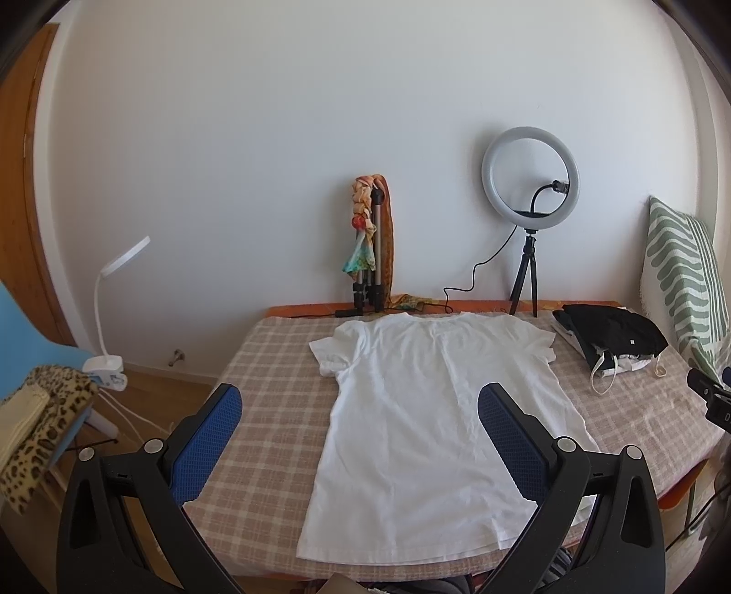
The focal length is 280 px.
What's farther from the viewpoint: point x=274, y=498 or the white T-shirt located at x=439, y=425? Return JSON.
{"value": "white T-shirt located at x=439, y=425"}

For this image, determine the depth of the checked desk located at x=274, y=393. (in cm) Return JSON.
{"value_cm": 46.0}

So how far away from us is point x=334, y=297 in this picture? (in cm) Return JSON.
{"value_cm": 76.7}

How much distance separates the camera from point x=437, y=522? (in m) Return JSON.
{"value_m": 0.236}

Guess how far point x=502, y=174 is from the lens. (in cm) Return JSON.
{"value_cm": 57.9}

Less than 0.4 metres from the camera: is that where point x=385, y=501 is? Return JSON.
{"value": true}

